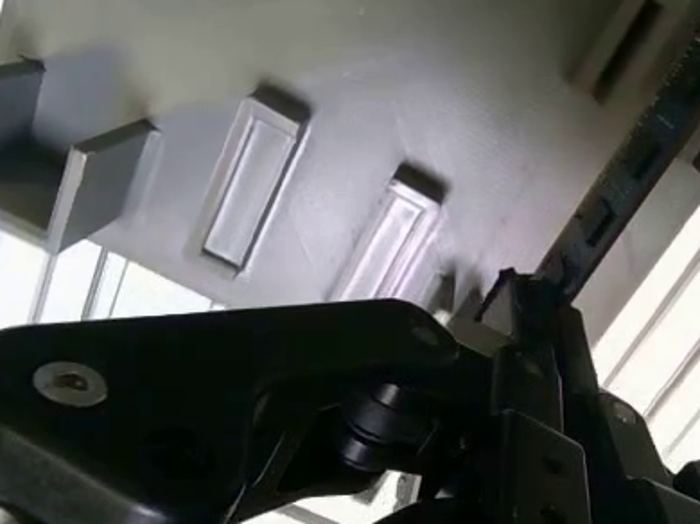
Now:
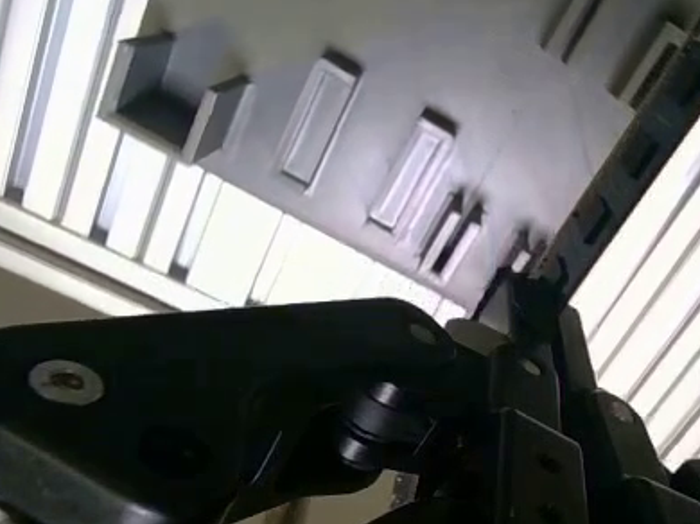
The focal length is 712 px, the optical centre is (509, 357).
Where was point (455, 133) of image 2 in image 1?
[441, 199]
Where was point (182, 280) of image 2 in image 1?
hidden
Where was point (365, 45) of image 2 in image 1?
[316, 77]
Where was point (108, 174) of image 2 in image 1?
out of view
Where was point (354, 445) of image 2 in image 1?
on the gripper
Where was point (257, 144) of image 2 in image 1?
[169, 212]
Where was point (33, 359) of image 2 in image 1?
on the gripper
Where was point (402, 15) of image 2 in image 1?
[366, 35]
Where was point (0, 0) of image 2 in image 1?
out of view
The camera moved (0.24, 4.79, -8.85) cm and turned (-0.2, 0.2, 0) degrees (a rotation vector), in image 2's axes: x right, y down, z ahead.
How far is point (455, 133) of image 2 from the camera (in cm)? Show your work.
Same point in image 1: (441, 199)
Lens distortion: small
With the camera's turn undone = (441, 199) rotated by (0.2, -0.2, 0) degrees = (438, 196)
Parallax in y = 196 - 133 = 63 px
Pixels from centre = 196 - 357 = -161 px
Depth = (focal length · move down - pixels from centre · move ahead) / parallax = (712 · 4.79 - (-161) · (-8.85)) / 63 = (3410.48 - 1424.85) / 63 = 1985.63 / 63 = 31.5 cm
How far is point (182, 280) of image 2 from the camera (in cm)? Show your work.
Same point in image 1: hidden, so can't triangulate
Estimated depth ≈ 35.8 cm
